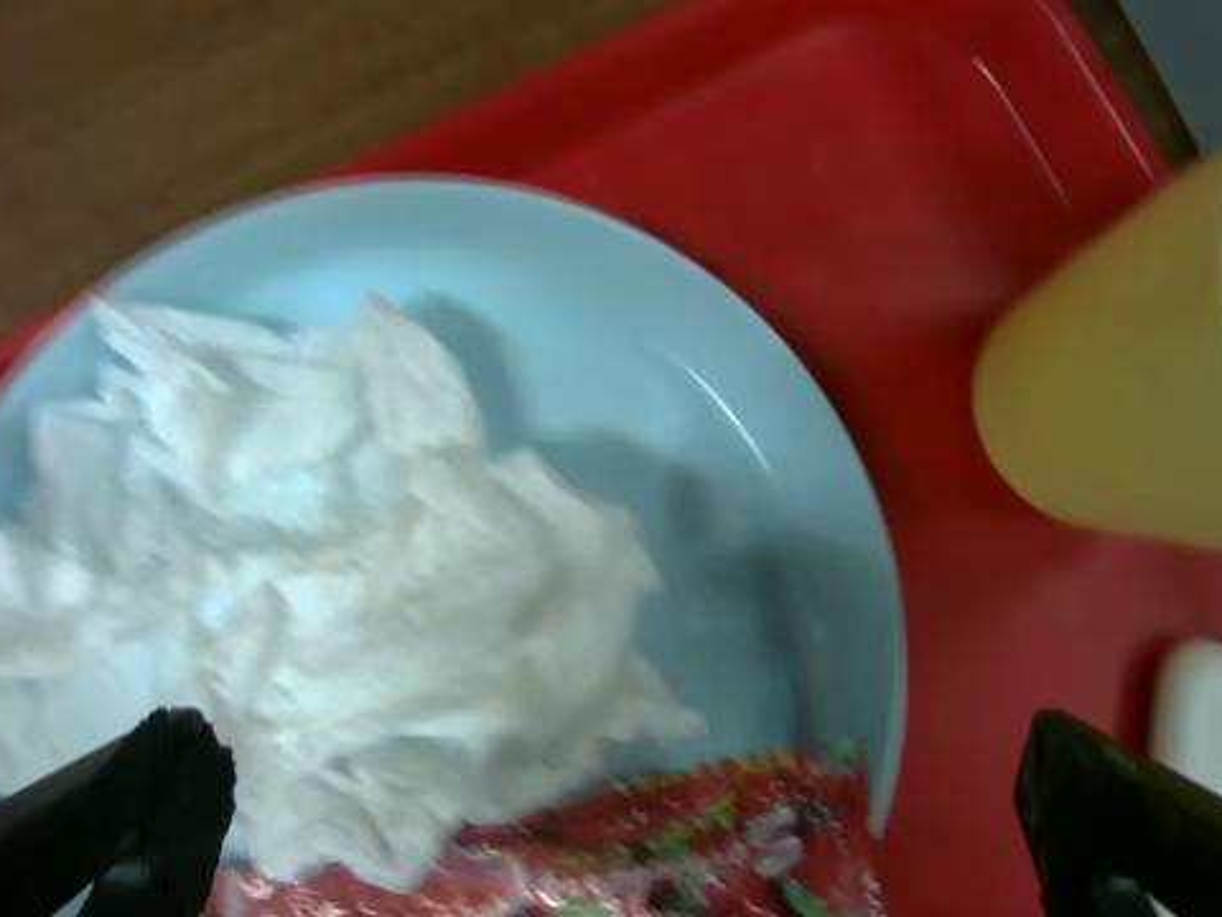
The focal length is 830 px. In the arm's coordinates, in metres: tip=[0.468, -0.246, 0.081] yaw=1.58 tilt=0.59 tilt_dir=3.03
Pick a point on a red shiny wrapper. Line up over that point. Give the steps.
Red shiny wrapper: pixel (691, 857)
Spot straight below the gripper: (596, 682)
Error right in the picture ≈ 0.017 m
Error up in the picture ≈ -0.029 m
Picture right, in the arm's axes = (cos(yaw), sin(yaw)) = (cos(1.58), sin(1.58)) = (-0.009, 1.000)
Picture up, in the arm's axes = (-sin(yaw), cos(yaw)) = (-1.000, -0.009)
Move = error right * picture right + error up * picture up = 0.017 * (-0.009, 1.000) + (-0.029) * (-1.000, -0.009) = (0.029, 0.017) m
Goal = tip + move = (0.468, -0.246) + (0.029, 0.017) = (0.497, -0.229) m
Distance to move = sqrt(0.029^2 + 0.017^2) = 0.034 m
Lined up to begin with (within 0.02 m)? 0.034 >= 0.02, so no
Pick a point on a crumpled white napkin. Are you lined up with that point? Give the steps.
Crumpled white napkin: pixel (319, 599)
Spot straight below the gripper: (596, 682)
Error right in the picture ≈ -0.052 m
Error up in the picture ≈ 0.014 m
Picture right, in the arm's axes = (cos(yaw), sin(yaw)) = (cos(1.58), sin(1.58)) = (-0.009, 1.000)
Picture up, in the arm's axes = (-sin(yaw), cos(yaw)) = (-1.000, -0.009)
Move = error right * picture right + error up * picture up = -0.052 * (-0.009, 1.000) + 0.014 * (-1.000, -0.009) = (-0.014, -0.052) m
Goal = tip + move = (0.468, -0.246) + (-0.014, -0.052) = (0.454, -0.298) m
Distance to move = sqrt((-0.014)^2 + (-0.052)^2) = 0.054 m
Lined up (within 0.02 m)? 0.054 >= 0.02, so no
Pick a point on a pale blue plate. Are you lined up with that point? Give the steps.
Pale blue plate: pixel (726, 459)
Spot straight below the gripper: (596, 682)
Error right in the picture ≈ 0.029 m
Error up in the picture ≈ 0.045 m
Picture right, in the arm's axes = (cos(yaw), sin(yaw)) = (cos(1.58), sin(1.58)) = (-0.009, 1.000)
Picture up, in the arm's axes = (-sin(yaw), cos(yaw)) = (-1.000, -0.009)
Move = error right * picture right + error up * picture up = 0.029 * (-0.009, 1.000) + 0.045 * (-1.000, -0.009) = (-0.045, 0.029) m
Goal = tip + move = (0.468, -0.246) + (-0.045, 0.029) = (0.423, -0.217) m
Distance to move = sqrt((-0.045)^2 + 0.029^2) = 0.054 m
Lined up (within 0.02 m)? 0.054 >= 0.02, so no
